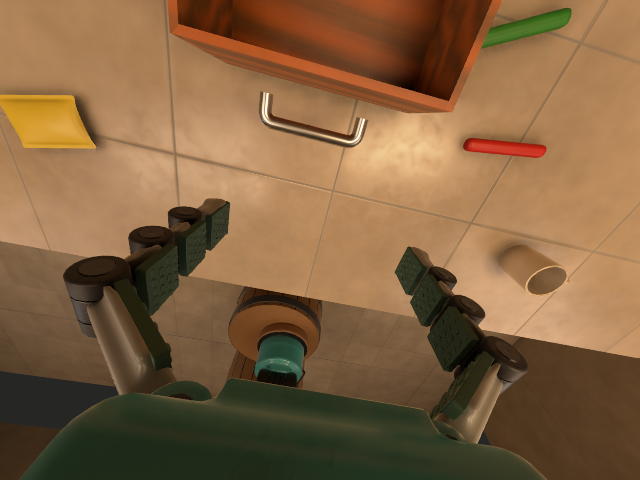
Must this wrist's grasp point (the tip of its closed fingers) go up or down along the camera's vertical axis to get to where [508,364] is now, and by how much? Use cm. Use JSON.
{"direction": "down", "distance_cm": 4.4}

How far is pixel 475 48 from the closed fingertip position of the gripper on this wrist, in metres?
0.235

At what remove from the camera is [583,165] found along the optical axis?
1.373 feet

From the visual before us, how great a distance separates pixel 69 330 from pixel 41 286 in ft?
1.639

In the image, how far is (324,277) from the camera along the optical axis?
551 mm

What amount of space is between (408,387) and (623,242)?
7.900 ft

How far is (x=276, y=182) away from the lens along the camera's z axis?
0.442 m

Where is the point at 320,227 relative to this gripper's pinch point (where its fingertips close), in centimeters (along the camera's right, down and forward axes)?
(0.2, -2.6, 33.7)

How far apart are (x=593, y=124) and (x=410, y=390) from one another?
2.701 m

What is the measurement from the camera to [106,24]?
333 mm

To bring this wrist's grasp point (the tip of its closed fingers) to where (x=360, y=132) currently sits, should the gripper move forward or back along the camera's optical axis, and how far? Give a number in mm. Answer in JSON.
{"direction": "forward", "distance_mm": 135}

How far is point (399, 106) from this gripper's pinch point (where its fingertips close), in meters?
0.253

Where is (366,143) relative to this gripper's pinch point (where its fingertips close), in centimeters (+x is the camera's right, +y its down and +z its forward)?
(8.4, -17.2, 25.6)

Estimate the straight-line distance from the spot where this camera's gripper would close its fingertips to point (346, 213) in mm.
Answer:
330

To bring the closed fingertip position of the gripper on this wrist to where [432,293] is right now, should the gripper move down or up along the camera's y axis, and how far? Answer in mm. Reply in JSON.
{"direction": "down", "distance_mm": 28}

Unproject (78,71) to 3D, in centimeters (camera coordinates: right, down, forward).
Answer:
(-38.4, -26.8, 36.1)

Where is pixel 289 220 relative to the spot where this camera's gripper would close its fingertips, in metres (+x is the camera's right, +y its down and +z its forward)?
(-0.063, -0.041, 0.330)

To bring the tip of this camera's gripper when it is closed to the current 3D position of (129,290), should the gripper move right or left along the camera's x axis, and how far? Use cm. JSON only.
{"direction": "left", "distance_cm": 5.5}

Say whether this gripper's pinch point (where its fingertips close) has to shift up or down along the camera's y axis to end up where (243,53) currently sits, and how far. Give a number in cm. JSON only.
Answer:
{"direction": "up", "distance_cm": 17.5}

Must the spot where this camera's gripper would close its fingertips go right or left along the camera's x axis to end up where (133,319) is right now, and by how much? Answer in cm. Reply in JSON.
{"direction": "left", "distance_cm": 4.8}
